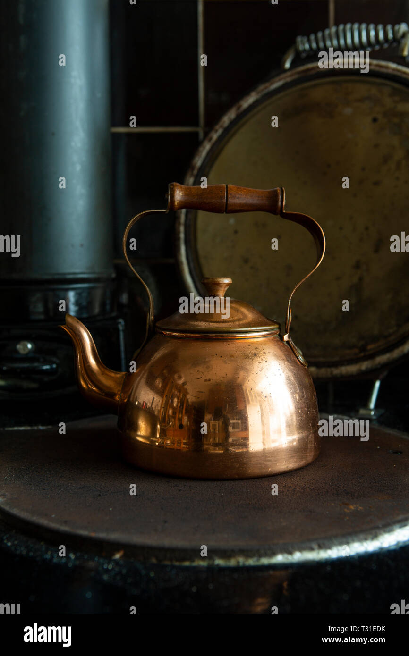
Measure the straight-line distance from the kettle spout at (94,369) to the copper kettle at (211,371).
I'd say 125mm.
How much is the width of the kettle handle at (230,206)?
Just about 158mm.
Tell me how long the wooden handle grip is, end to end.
Approximately 96mm.
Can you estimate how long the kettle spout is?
It's 96mm long.
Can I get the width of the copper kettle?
237mm
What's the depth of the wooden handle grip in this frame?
Roughly 812mm.
